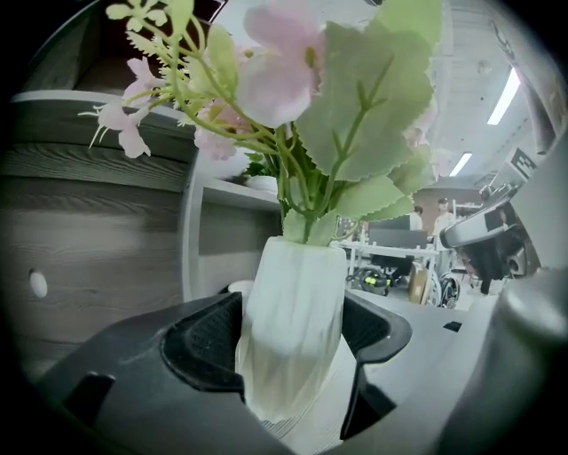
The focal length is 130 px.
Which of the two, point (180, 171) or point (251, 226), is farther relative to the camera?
point (251, 226)

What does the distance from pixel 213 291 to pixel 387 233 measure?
2160 mm

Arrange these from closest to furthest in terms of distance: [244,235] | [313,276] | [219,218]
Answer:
1. [313,276]
2. [219,218]
3. [244,235]

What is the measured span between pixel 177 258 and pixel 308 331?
0.811 feet

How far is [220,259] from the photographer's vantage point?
0.895 feet

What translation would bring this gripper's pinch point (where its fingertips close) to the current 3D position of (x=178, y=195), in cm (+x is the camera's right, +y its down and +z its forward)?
(-19.5, -10.9, 8.4)

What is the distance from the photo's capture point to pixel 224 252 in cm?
28.0

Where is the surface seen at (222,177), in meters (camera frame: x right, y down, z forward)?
(-0.138, -0.107, 0.264)

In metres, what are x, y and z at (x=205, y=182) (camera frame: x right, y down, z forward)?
(-0.085, -0.047, 0.125)

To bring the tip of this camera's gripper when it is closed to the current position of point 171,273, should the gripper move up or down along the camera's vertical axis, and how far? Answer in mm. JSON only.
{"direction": "down", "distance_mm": 30}

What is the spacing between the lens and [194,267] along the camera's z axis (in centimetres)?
11.8

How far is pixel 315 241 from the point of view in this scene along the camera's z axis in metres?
0.091

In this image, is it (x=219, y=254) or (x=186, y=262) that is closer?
(x=186, y=262)

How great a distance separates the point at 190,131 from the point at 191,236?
0.715 feet

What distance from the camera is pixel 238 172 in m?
0.292

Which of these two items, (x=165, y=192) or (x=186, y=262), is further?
(x=165, y=192)

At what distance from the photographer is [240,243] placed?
0.313 m

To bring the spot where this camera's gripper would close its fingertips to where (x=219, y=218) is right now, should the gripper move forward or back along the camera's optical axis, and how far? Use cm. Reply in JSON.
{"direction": "forward", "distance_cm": 15.8}

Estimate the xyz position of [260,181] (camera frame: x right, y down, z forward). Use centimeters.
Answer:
(-4.8, -8.5, 24.2)

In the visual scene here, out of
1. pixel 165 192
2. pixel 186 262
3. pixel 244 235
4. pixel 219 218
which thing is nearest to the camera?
pixel 186 262

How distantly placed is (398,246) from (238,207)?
213.2 centimetres

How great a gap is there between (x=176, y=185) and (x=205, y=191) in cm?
10.3

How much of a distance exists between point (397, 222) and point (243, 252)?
2.120 metres

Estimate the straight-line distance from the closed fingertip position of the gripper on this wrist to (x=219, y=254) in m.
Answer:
0.222

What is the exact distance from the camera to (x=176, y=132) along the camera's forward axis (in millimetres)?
169

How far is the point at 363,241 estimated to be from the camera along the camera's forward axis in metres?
1.939

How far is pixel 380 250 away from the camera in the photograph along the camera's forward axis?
1.688 metres
